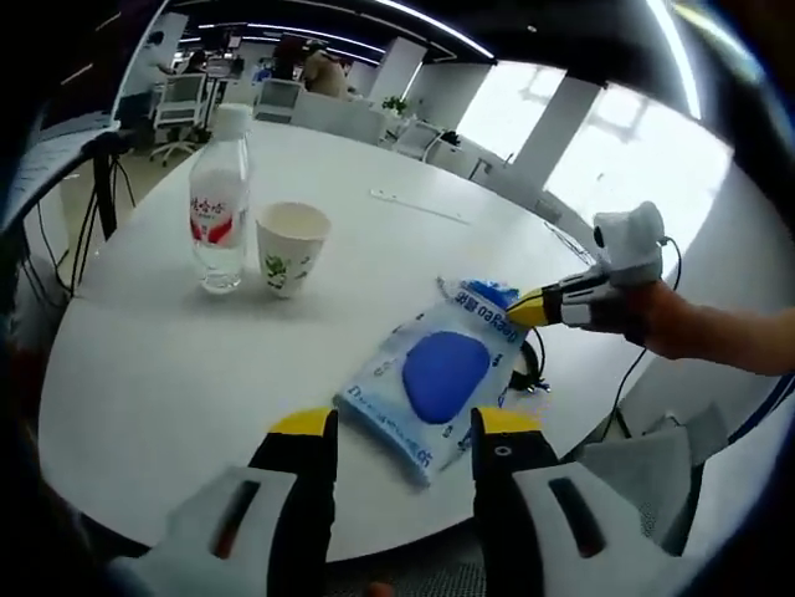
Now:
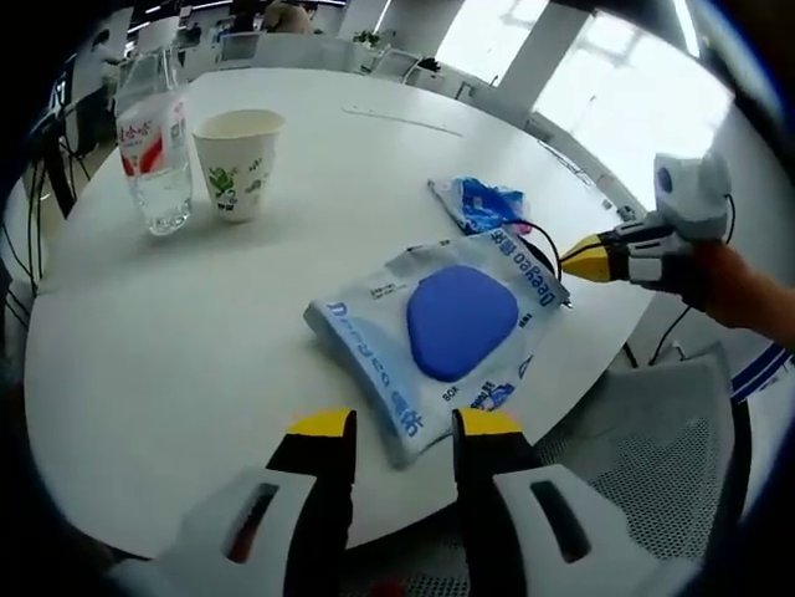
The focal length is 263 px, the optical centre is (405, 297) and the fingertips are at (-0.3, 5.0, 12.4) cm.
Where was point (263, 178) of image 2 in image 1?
[309, 270]
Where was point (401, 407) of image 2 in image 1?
[415, 448]
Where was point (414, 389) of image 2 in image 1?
[420, 434]
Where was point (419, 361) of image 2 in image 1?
[417, 411]
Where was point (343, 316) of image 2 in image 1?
[363, 394]
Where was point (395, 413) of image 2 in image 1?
[412, 454]
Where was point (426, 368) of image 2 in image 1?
[424, 416]
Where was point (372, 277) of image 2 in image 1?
[373, 359]
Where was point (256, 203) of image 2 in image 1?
[299, 286]
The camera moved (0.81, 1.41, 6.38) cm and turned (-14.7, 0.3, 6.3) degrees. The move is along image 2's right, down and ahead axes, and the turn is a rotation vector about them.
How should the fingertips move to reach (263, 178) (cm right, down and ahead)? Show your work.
Same point in image 1: (309, 270)
Lens distortion: too large to triangulate
Depth: about 16.8 cm
Right of the camera: about -11.0 cm
Down from the camera: about -9.2 cm
Offset = (right, down, depth) - fingertips = (-11.0, -9.2, 16.8) - (-0.3, 5.0, 12.4) = (-10.7, -14.2, 4.4) cm
Between the fingers? no
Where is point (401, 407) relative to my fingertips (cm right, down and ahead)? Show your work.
Same point in image 1: (415, 448)
Lens distortion: too large to triangulate
Depth: about 13.9 cm
Right of the camera: about -0.2 cm
Down from the camera: about 6.2 cm
Offset = (right, down, depth) - fingertips = (-0.2, 6.2, 13.9) - (-0.3, 5.0, 12.4) = (0.1, 1.2, 1.5) cm
Between the fingers? maybe
